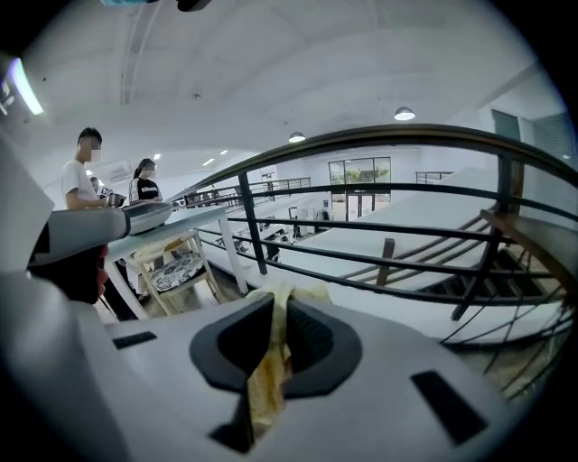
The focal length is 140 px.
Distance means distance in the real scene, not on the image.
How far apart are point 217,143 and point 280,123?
8.732 ft

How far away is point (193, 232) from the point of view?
669mm

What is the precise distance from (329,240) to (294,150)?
1890 millimetres

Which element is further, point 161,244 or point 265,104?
point 265,104

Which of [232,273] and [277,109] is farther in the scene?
[277,109]

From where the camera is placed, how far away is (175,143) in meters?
2.314

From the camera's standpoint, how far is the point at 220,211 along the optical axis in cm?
81.1

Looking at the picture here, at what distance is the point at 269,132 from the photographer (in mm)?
4339

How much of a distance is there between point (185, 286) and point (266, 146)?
512.7 cm

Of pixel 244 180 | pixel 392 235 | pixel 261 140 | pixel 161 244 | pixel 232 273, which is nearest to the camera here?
pixel 161 244

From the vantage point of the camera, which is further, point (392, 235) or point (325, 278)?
point (392, 235)

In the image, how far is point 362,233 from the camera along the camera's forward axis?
1.884m

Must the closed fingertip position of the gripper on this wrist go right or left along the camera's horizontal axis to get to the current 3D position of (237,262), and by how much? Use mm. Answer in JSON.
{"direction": "left", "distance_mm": 330}

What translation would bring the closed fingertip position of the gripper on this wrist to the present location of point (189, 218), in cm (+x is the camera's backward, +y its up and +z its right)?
(-54.2, 11.3, -49.7)

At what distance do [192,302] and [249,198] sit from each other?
1.043 meters

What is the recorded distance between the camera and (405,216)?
1.469m

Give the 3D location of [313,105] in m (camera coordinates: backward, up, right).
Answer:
(-3.415, 4.044, 1.009)

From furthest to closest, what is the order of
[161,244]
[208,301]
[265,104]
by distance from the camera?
[265,104] → [208,301] → [161,244]

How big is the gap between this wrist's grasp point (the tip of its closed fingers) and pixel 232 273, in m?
1.279

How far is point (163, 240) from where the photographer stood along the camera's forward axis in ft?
1.760

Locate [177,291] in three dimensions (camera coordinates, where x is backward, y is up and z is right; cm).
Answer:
(-61.4, -34.4, -59.1)

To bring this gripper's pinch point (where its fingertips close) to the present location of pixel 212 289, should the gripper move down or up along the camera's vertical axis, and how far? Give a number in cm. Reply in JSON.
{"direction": "down", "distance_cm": 50.4}

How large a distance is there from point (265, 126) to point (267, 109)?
66.7cm

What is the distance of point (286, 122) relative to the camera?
168.65 inches

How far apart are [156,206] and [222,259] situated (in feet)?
3.253

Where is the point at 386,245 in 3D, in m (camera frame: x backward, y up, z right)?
(-1.633, -0.224, 1.453)

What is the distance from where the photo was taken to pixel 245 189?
2.940 ft
